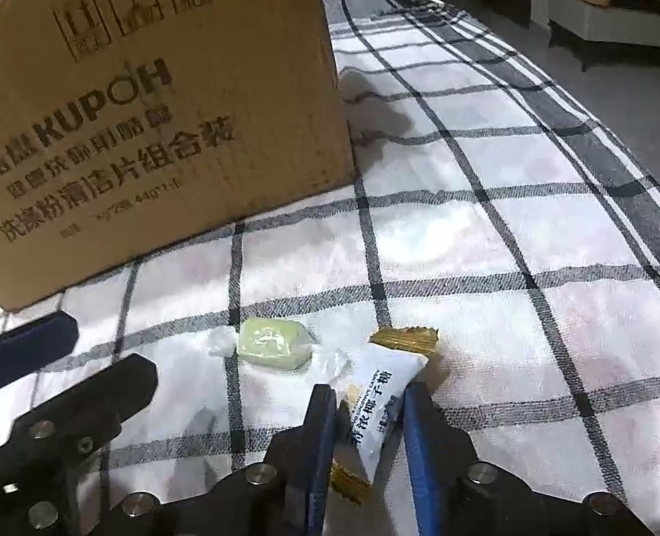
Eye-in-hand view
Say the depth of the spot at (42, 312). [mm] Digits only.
199
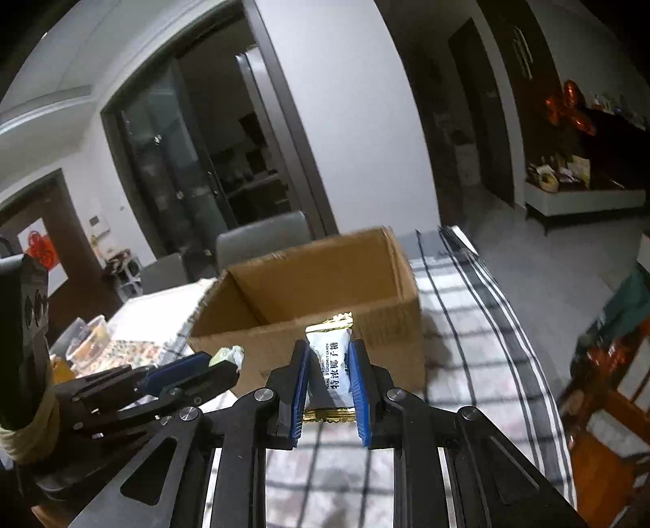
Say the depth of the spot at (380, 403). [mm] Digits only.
76
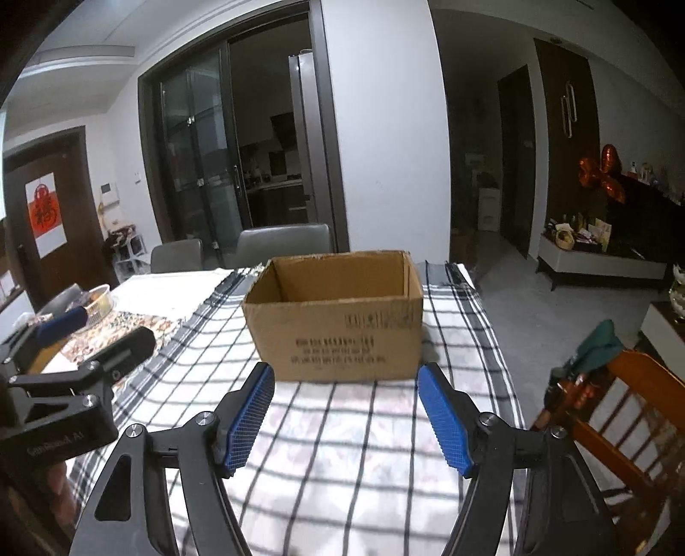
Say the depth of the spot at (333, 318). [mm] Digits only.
319
